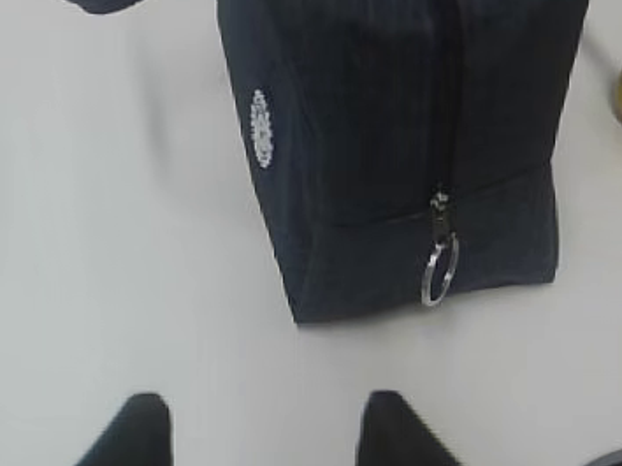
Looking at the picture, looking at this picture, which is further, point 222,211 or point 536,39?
point 222,211

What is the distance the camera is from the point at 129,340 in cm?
41.8

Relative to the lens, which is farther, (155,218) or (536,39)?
(155,218)

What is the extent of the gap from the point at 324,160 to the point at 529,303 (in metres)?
0.150

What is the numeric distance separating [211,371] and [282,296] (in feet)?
0.172

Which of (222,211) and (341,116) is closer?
(341,116)

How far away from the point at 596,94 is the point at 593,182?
0.213 ft

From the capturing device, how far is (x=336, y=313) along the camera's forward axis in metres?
0.407

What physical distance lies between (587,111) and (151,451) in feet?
1.441

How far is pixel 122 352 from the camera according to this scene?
1.359ft

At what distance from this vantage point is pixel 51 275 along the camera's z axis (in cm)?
44.2

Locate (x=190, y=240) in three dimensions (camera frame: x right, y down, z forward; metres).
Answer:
(-0.063, 0.004, 0.452)

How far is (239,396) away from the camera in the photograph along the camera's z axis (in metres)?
0.399

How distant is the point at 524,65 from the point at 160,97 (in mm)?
263

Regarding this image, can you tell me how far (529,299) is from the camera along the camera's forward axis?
0.424m

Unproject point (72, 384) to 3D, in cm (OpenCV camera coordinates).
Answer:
(-11.3, 7.2, 40.5)

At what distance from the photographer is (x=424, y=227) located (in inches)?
14.07

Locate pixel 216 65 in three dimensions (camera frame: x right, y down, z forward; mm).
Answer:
(-58, -103, 527)

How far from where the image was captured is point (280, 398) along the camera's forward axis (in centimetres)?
39.8

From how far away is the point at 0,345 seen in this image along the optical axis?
0.419 metres

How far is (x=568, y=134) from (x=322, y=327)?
180 millimetres
